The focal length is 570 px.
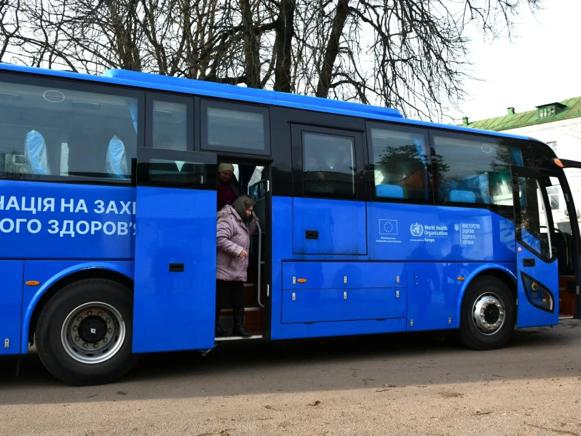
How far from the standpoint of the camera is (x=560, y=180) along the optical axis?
9.32 m

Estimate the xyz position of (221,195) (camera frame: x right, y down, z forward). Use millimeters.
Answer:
(-877, -282, 7317)

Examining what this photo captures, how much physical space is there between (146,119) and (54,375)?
2.84 metres

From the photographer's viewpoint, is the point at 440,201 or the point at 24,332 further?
the point at 440,201

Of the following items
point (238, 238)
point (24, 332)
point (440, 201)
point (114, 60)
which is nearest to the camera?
point (24, 332)

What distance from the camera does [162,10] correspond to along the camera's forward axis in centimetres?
1176

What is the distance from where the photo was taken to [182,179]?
251 inches

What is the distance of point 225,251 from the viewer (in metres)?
6.77

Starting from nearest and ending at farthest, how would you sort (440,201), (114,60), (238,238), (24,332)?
(24,332) < (238,238) < (440,201) < (114,60)

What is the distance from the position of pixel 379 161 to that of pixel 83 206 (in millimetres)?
3929

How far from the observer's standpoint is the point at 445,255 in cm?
818

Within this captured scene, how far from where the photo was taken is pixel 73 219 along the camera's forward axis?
19.3ft

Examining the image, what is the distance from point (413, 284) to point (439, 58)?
7.57 m

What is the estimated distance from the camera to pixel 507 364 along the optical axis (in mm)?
7361

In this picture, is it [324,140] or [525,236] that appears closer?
[324,140]

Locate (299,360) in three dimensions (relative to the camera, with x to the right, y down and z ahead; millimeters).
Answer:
(120, 1925, 7794)

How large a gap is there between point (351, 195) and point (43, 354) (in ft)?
13.3

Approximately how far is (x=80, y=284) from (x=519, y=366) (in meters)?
5.32

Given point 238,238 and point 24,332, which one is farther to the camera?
point 238,238

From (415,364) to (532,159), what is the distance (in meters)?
4.05

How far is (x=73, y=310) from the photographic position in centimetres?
584

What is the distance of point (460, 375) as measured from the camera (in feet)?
21.8

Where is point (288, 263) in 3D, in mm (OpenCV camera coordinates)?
(-25, 552, 7000)
